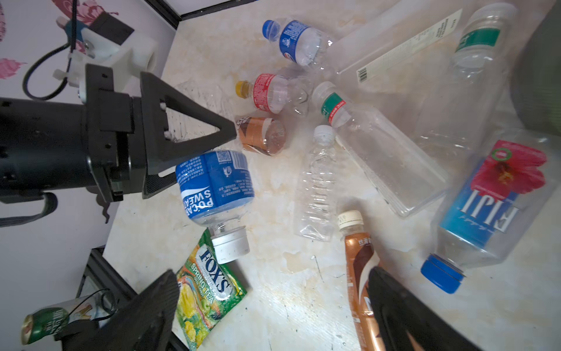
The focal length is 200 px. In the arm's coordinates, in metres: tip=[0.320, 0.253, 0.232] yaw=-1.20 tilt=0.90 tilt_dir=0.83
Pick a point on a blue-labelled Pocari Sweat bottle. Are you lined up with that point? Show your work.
Blue-labelled Pocari Sweat bottle: at (215, 185)
Going straight down, the gripper lands at: (345, 248)
Offset right in the image ≈ -0.065 m
Offset up in the image ≈ 0.056 m
Image right, in the arm's axes = (cos(yaw), sin(yaw)) = (cos(-1.20), sin(-1.20)) = (0.362, -0.932)
Image up, in the arm's axes = (-sin(yaw), cos(yaw)) = (0.932, 0.362)
Move = offset right × image right + offset up × image up = -0.065 × (0.362, -0.932) + 0.056 × (0.932, 0.362) = (0.029, 0.081) m
Target = tip + move = (0.320, 0.253) + (0.029, 0.081) = (0.349, 0.334) m
Distance to move = √(0.029² + 0.081²) = 0.086 m
Lined up (within 0.02 m)? 0.086 ≥ 0.02, so no
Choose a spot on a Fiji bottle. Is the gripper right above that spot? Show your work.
Fiji bottle: at (491, 206)
Going straight down, the gripper lands at: (345, 248)
Offset right in the image ≈ 0.140 m
Offset up in the image ≈ 0.040 m
Image right, in the arm's axes = (cos(yaw), sin(yaw)) = (cos(-1.20), sin(-1.20)) = (0.362, -0.932)
Image up, in the arm's axes = (-sin(yaw), cos(yaw)) = (0.932, 0.362)
Move = offset right × image right + offset up × image up = 0.140 × (0.362, -0.932) + 0.040 × (0.932, 0.362) = (0.088, -0.116) m
Target = tip + move = (0.320, 0.253) + (0.088, -0.116) = (0.408, 0.137) m
Distance to move = √(0.088² + (-0.116)²) = 0.146 m
Lined up (within 0.02 m)? 0.146 ≥ 0.02, so no
